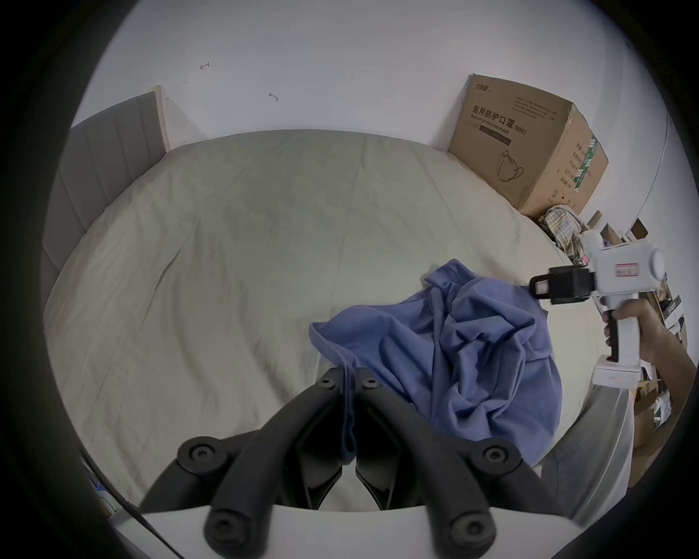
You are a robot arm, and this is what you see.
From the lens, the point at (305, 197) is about 37 cm away.
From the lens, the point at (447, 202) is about 45 cm away.
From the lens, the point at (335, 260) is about 28 cm away.
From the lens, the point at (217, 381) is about 16 cm away.
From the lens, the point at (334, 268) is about 27 cm away.
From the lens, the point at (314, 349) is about 20 cm away.
